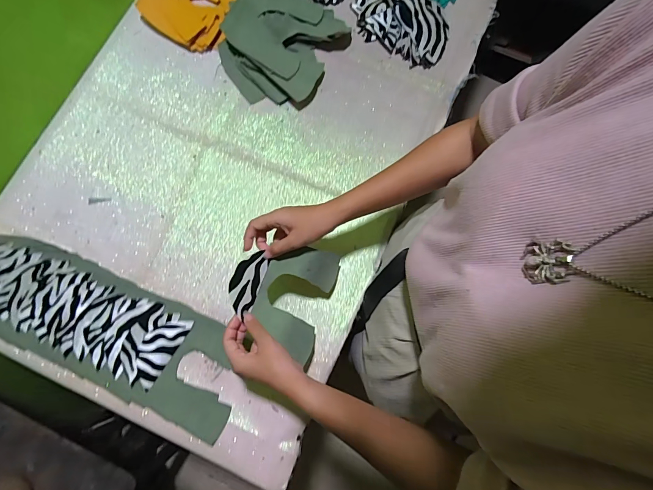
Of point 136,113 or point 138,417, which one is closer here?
point 138,417

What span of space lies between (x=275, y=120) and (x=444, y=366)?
19.33 inches

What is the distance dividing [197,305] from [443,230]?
39.0 cm

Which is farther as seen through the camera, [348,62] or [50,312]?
[348,62]

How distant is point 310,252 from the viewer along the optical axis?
1.516ft

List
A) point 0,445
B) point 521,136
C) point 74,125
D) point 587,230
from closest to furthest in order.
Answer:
point 587,230
point 521,136
point 0,445
point 74,125

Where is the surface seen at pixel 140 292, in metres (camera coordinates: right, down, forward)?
(-0.288, 0.074, 0.527)

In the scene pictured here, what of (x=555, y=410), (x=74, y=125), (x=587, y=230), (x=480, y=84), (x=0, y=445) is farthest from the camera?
(x=480, y=84)

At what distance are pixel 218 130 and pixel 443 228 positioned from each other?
44.1 centimetres

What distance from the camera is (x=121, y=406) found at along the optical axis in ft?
1.588

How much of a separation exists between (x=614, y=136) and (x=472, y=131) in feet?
0.647

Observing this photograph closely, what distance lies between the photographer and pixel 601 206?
0.196 meters

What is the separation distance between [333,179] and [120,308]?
0.390 m

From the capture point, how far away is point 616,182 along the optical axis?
191mm

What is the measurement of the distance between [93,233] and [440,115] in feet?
2.019

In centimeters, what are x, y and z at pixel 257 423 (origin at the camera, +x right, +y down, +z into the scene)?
(-9.9, 25.6, 49.0)

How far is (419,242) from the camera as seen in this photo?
33.7cm

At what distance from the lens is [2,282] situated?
1.687 ft

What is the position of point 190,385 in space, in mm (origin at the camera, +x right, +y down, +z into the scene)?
(-198, 205, 497)

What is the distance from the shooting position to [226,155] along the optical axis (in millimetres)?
577

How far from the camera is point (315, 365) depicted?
505 mm

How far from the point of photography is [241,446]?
477 millimetres
